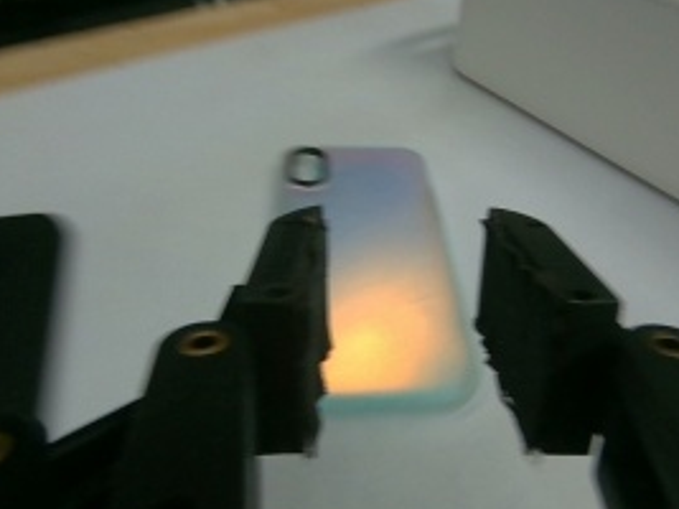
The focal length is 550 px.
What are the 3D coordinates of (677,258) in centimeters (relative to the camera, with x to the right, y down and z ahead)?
(16.2, 0.2, 26.0)

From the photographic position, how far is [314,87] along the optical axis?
34.6cm

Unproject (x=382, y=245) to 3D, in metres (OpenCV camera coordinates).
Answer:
(0.020, -0.004, 0.252)

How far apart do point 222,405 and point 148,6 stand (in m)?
2.09

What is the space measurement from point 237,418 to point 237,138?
10.23 inches

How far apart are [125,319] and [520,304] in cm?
17.1

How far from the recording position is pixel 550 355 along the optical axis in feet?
0.24

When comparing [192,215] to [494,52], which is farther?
[494,52]

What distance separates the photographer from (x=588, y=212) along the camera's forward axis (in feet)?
0.92

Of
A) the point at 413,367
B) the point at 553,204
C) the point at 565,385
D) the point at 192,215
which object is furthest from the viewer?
the point at 553,204

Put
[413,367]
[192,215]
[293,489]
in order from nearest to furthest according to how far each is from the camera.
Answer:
[293,489]
[413,367]
[192,215]

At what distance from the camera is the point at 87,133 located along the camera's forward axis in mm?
298

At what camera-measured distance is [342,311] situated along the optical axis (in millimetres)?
224

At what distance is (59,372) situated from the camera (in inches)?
7.79

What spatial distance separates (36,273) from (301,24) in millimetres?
280

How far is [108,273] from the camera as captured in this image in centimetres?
23.1

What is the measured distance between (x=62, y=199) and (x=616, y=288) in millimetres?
257

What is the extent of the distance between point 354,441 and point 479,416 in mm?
46

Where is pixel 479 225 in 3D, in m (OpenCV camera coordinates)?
(0.068, -0.014, 0.266)

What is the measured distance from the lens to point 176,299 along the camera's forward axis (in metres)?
0.22

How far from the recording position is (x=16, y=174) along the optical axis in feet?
0.89

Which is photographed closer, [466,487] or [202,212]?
[466,487]

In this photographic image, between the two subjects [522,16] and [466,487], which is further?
[522,16]
